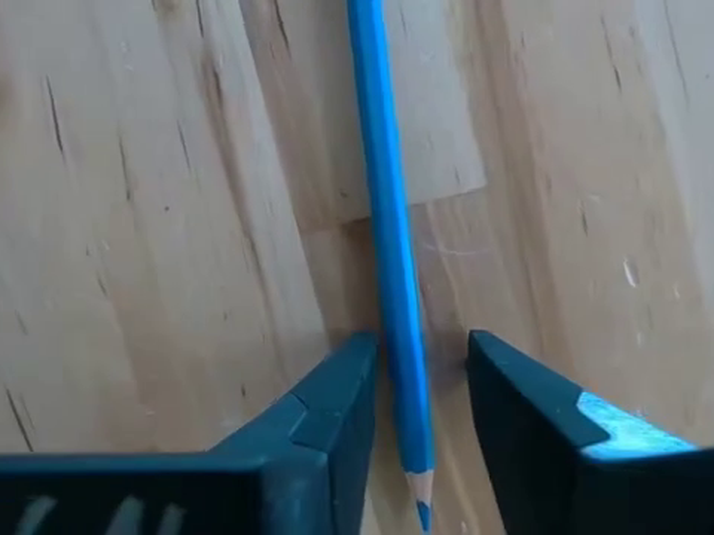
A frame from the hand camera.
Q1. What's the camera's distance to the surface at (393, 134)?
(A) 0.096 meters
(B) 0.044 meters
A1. (A) 0.096 meters

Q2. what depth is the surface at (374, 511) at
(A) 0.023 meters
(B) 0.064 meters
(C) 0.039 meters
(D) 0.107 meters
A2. (D) 0.107 meters

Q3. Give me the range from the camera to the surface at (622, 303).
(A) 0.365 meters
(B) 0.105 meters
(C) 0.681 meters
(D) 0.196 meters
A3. (B) 0.105 meters

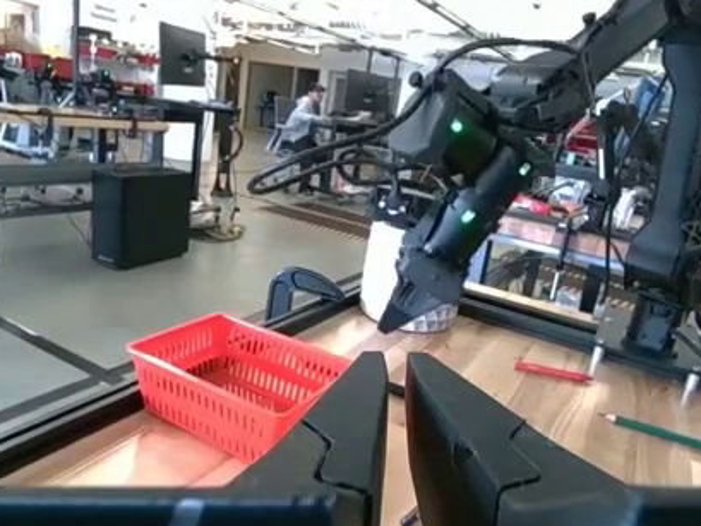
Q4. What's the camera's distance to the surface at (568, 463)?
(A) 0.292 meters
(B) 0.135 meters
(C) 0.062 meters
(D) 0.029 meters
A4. (C) 0.062 meters

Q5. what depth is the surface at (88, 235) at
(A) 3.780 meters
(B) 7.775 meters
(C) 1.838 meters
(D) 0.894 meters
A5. (A) 3.780 meters

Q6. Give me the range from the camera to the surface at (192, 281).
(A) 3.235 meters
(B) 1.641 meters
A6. (A) 3.235 meters

